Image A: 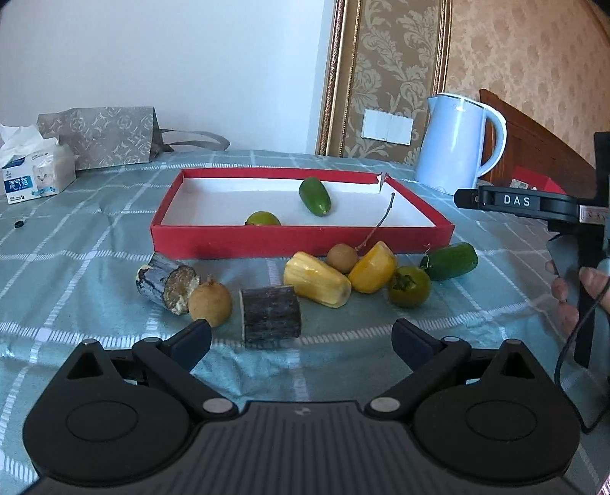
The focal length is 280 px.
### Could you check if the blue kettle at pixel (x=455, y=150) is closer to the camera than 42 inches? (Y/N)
Y.

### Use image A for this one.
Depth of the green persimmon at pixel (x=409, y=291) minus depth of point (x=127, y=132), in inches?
-9.8 inches.

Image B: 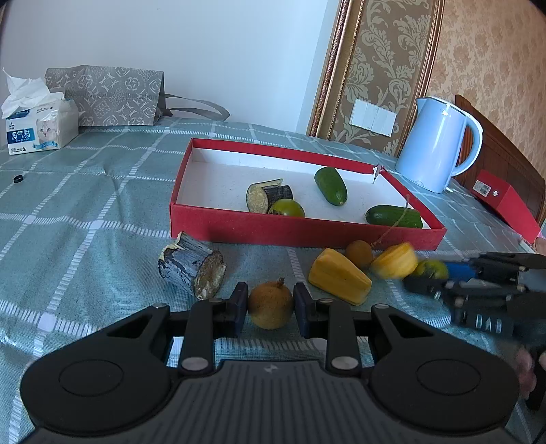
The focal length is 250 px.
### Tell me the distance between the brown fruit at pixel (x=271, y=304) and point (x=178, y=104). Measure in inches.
25.6 inches.

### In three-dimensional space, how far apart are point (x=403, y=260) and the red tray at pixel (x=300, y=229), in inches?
3.6 inches.

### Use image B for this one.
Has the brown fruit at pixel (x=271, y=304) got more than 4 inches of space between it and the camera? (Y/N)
Y.

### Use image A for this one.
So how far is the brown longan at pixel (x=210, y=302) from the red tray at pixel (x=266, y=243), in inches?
3.6 inches.

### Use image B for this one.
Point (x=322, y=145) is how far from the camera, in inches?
23.7 inches.

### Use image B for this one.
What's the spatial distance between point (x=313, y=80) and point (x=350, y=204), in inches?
21.9 inches.

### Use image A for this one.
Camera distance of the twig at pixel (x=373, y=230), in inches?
10.2 inches.

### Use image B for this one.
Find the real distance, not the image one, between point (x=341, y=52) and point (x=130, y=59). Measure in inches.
25.2 inches.

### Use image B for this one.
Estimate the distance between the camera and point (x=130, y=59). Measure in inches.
22.5 inches.

